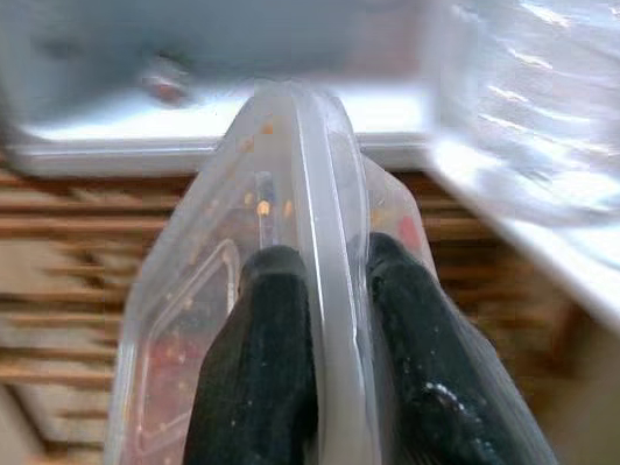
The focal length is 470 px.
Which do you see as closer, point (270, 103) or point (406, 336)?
point (406, 336)

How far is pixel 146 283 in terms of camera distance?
23.2 cm

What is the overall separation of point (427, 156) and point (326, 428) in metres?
0.318

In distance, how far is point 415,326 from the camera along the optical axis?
67mm

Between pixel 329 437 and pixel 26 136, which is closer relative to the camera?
pixel 329 437

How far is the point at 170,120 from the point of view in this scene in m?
0.404

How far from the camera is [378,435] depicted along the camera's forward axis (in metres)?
0.072

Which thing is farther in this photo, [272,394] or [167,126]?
[167,126]

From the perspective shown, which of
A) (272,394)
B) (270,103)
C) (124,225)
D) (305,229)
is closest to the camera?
(272,394)

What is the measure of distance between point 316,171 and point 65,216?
0.333 metres

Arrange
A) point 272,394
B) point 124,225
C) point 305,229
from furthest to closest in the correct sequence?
point 124,225
point 305,229
point 272,394

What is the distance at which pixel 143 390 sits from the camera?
8.64 inches

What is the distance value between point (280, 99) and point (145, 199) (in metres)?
0.281

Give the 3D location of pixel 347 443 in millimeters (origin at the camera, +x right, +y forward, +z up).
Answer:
(6, 72, -32)

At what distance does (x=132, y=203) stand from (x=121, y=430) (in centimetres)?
20.6

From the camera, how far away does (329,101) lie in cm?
12.1

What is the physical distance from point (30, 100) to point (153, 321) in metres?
0.247

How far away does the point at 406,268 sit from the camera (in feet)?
0.252

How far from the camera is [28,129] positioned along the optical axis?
36.9cm

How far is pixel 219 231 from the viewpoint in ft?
0.567

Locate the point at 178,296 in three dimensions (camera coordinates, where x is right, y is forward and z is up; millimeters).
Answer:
(-59, 208, -28)

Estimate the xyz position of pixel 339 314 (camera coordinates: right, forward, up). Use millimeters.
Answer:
(5, 77, -13)

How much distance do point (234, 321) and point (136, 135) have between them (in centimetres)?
34.9
